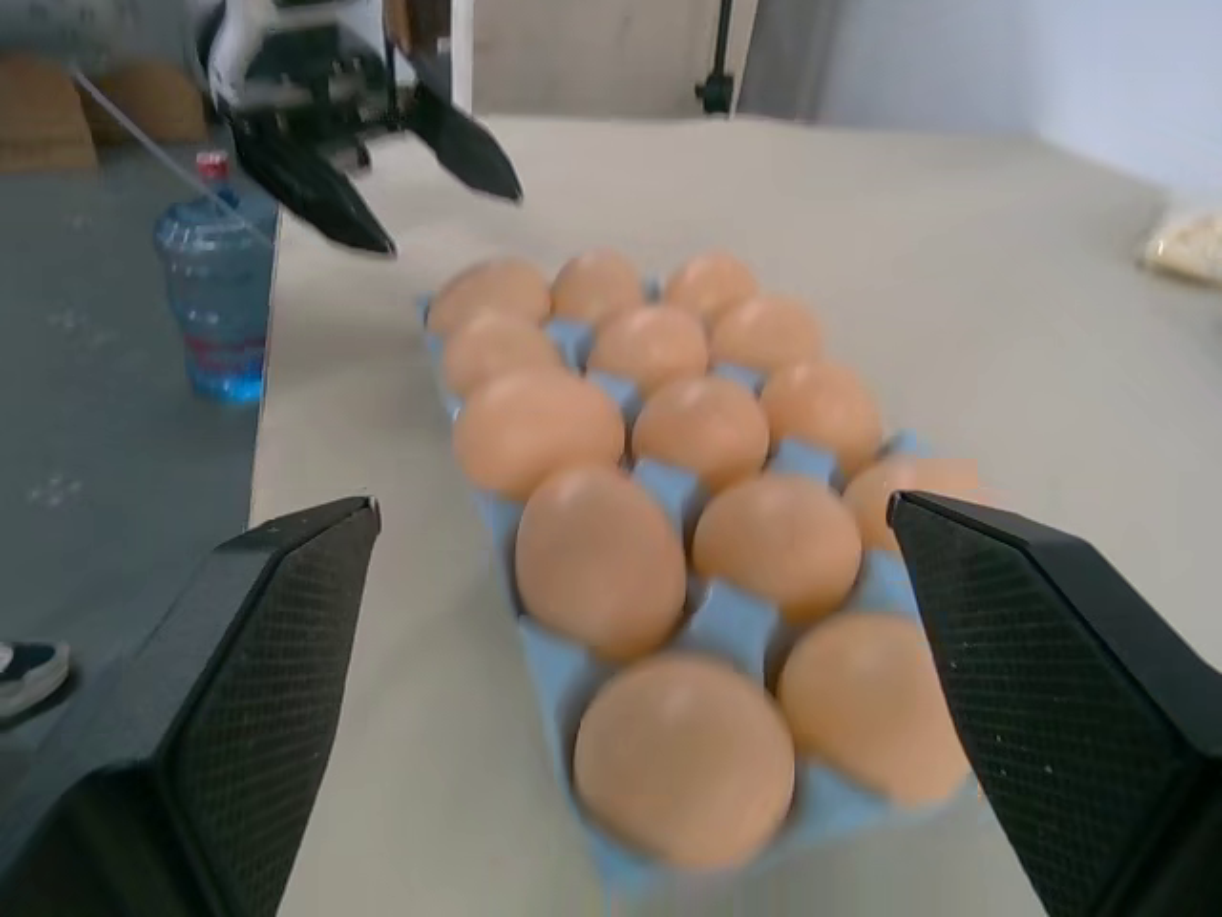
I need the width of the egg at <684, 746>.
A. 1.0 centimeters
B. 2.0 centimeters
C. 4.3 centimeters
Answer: C.
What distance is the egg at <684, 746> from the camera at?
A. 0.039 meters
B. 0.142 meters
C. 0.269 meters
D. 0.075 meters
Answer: B.
